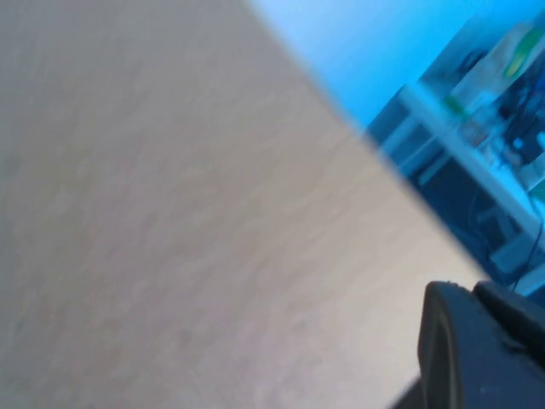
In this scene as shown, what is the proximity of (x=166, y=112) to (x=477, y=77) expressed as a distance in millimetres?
1213

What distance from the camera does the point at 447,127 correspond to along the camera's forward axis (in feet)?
4.17

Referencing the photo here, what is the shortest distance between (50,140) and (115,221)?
0.06 meters

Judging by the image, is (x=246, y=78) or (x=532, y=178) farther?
(x=532, y=178)

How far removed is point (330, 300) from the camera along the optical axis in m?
0.31

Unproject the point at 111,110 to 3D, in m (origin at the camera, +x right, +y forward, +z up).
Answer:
(-0.093, 0.311, 0.061)

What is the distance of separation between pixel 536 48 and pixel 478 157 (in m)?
0.30

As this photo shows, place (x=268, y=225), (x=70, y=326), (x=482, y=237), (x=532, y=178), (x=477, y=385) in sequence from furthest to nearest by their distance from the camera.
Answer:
(x=482, y=237)
(x=532, y=178)
(x=268, y=225)
(x=70, y=326)
(x=477, y=385)

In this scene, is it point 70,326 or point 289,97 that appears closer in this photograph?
point 70,326

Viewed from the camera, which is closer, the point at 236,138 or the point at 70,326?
the point at 70,326

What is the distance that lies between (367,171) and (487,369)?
0.35 metres

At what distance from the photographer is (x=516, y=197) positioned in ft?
4.08

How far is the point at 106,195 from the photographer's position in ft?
0.90

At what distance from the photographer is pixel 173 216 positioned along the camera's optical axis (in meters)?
0.29

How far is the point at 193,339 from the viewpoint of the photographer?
0.25m

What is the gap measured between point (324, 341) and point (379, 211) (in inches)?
5.49

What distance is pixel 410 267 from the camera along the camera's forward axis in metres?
0.37

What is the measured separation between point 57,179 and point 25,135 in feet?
0.10

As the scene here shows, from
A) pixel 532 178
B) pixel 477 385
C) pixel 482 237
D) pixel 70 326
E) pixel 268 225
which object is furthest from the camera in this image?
pixel 482 237

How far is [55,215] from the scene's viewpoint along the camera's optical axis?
25.1cm

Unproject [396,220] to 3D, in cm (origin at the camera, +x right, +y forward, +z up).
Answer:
(10.0, 40.1, -0.7)

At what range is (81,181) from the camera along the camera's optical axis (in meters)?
0.27

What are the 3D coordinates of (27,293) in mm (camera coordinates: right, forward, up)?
(-103, 223, -35)
